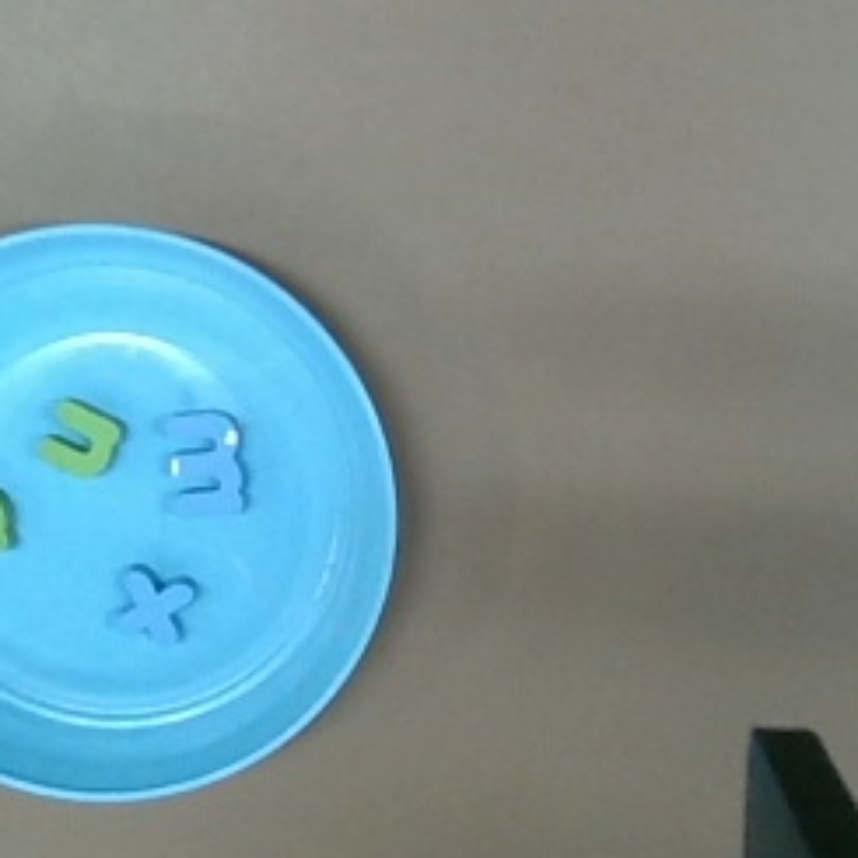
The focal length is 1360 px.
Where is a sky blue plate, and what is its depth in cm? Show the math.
Position in the image: (106, 488)
Opposite edges: (99, 225), (99, 796)
Size in the image = 796 - 225 = 571 px
Real size ~ 19.9 cm
Depth = focal length * real size / size in the image = 1360 * 19.9 / 571 = 47.4 cm
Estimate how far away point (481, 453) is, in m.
0.48
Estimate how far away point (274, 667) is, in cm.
47.9
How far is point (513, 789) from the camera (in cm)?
49.7
